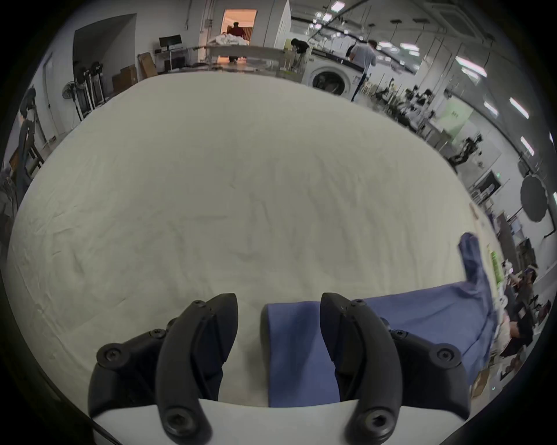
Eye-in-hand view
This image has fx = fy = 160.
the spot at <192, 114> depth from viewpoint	0.256 metres
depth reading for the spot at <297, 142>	0.257 metres
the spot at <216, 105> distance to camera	0.289 metres
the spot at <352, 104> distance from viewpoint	0.572 metres
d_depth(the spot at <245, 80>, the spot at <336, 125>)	0.110 metres
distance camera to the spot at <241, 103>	0.312 metres
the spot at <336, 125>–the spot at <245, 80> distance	0.411 metres
